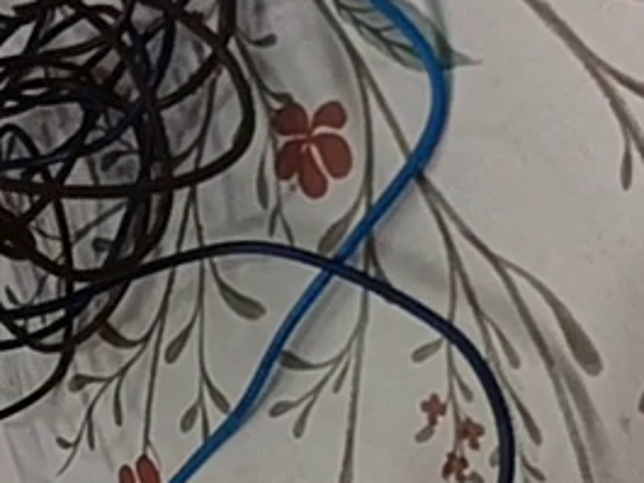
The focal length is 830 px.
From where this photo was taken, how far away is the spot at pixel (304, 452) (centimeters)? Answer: around 12.4 cm
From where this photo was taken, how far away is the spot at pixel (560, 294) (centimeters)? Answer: around 10.0 cm
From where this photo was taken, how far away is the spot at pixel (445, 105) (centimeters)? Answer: around 10.9 cm
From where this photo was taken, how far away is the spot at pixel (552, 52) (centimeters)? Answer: around 10.0 cm
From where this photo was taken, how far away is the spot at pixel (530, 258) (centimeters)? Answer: around 10.2 cm
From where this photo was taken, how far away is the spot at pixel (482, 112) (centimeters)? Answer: around 10.6 cm
